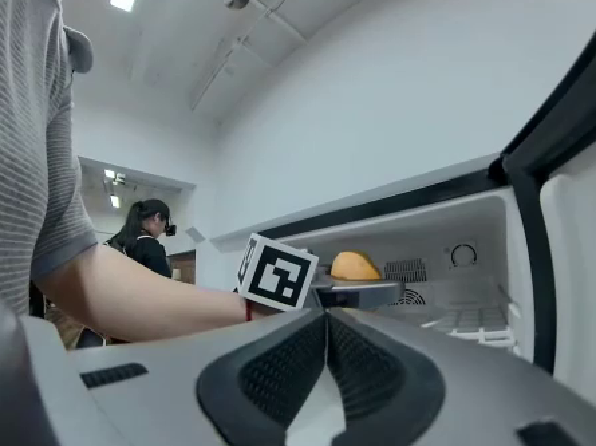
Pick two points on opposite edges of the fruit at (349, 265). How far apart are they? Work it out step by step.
Physical size ~ 5.8 cm
Endpoints: (331, 265), (374, 265)
Size in the image = 374 - 331 = 43 px
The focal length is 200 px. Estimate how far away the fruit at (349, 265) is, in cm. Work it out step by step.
Depth = focal length * physical size / size in the image = 200 * 5.8 / 43 = 27.0 cm
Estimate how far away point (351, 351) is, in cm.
8.4
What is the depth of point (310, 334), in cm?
9.4
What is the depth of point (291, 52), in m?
1.67
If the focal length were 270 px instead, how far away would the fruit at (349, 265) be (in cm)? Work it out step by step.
Depth = focal length * physical size / size in the image = 270 * 5.8 / 43 = 36.4 cm
